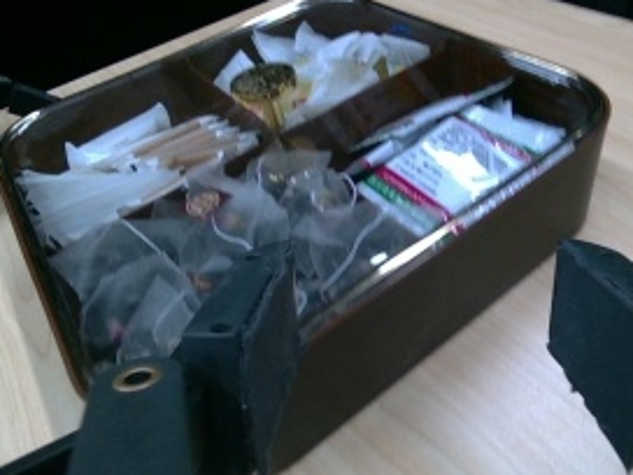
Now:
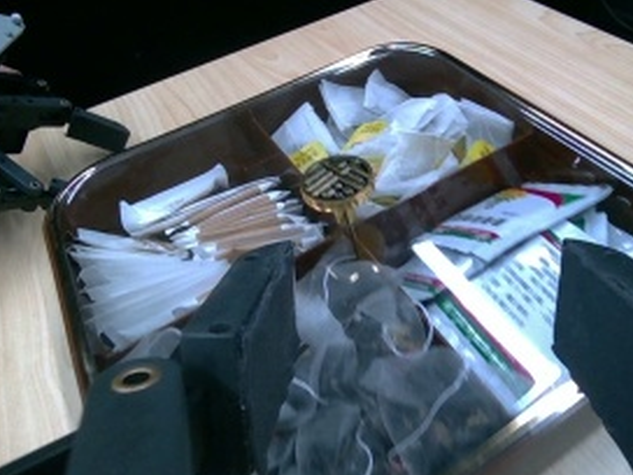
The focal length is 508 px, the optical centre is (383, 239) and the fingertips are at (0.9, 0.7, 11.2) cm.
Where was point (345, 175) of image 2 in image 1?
[270, 74]
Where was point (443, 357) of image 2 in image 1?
[364, 208]
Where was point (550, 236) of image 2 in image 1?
[461, 116]
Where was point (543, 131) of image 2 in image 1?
[453, 46]
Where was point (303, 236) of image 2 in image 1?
[238, 142]
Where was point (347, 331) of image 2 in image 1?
[280, 203]
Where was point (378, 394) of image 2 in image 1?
[307, 242]
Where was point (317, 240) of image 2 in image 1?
[251, 145]
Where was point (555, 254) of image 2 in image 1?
[464, 129]
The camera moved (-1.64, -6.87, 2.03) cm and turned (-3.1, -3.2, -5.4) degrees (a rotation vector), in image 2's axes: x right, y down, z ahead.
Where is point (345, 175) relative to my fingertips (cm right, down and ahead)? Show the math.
Match in image 1: (270, 74)
Lens distortion: small
Corrected for the turn = (270, 74) rotated by (3.1, 3.2, 5.4) degrees = (315, 36)
Parallax in y = 36 − 175 = -139 px
Pixels from centre = 36 − 239 = -203 px
Depth = (focal length × move down − pixels from centre × move ahead) ÷ parallax = (508 × (-6.87) − (-203) × 2.03) ÷ (-139) = (-3489.96 − (-412.09)) ÷ (-139) = -3077.87 ÷ (-139) = 22.1 cm
Right of the camera = (x − centre x) × depth ÷ focal length = (345 − 383) × 22.1 ÷ 508 = -1.7 cm
Down from the camera = (y − centre y) × depth ÷ focal length = (175 − 239) × 22.1 ÷ 508 = -2.8 cm
From the fingertips = (right, down, depth) − fingertips = (-1.7, -2.8, 22.1) − (0.9, 0.7, 11.2) = (-2.6, -3.5, 10.9) cm
Between the fingers? no
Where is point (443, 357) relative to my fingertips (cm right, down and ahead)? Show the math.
Match in image 1: (364, 208)
Lens distortion: small
Corrected for the turn = (364, 208) rotated by (3.1, 3.2, 5.4) degrees = (397, 180)
Parallax in y = 180 − 357 = -177 px
Pixels from centre = 180 − 239 = -59 px
Depth = (focal length × move down − pixels from centre × move ahead) ÷ parallax = (508 × (-6.87) − (-59) × 2.03) ÷ (-177) = (-3489.96 − (-119.77)) ÷ (-177) = -3370.19 ÷ (-177) = 19.0 cm
Right of the camera = (x − centre x) × depth ÷ focal length = (443 − 383) × 19.0 ÷ 508 = 2.2 cm
Down from the camera = (y − centre y) × depth ÷ focal length = (357 − 239) × 19.0 ÷ 508 = 4.4 cm
From the fingertips = (right, down, depth) − fingertips = (2.2, 4.4, 19.0) − (0.9, 0.7, 11.2) = (1.3, 3.7, 7.8) cm
Between the fingers? no
